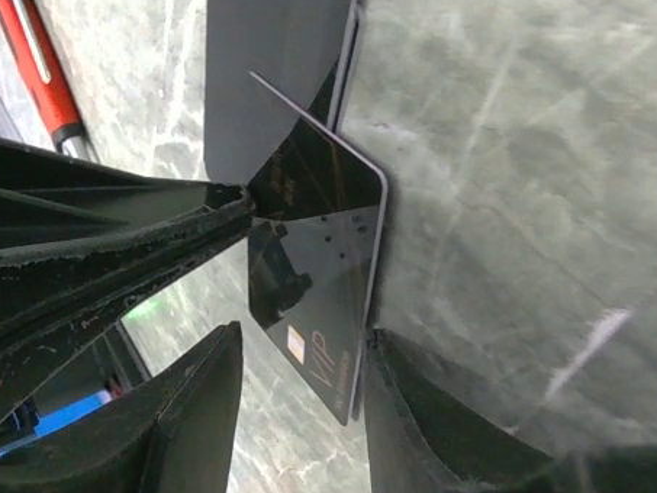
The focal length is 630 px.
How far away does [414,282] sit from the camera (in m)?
0.13

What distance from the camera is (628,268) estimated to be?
0.289 feet

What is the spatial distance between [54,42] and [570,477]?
34.1 centimetres

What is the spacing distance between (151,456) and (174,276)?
84 mm

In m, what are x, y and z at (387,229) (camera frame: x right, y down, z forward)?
(0.012, -0.003, 0.133)

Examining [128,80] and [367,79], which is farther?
[128,80]

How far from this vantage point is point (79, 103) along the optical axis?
318 mm

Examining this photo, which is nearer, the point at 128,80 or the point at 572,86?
the point at 572,86

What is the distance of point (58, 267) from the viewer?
129 mm

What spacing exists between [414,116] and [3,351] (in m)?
0.09

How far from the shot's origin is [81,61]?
28.4 centimetres

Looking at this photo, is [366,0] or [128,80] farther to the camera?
[128,80]

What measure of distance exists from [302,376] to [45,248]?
0.09 metres

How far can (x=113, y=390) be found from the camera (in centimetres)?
46.1

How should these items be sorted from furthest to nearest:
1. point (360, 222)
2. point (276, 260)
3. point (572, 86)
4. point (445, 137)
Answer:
point (276, 260) > point (360, 222) > point (445, 137) > point (572, 86)

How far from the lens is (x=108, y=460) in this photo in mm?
69

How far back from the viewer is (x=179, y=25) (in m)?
0.18

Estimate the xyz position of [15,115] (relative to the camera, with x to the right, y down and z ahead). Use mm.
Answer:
(-254, -106, 507)

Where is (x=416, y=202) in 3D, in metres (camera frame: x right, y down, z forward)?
(0.017, -0.008, 0.122)

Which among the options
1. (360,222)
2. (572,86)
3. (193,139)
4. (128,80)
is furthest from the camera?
(128,80)

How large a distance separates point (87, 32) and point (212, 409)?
0.692 ft

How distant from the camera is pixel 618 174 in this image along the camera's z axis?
0.09 m
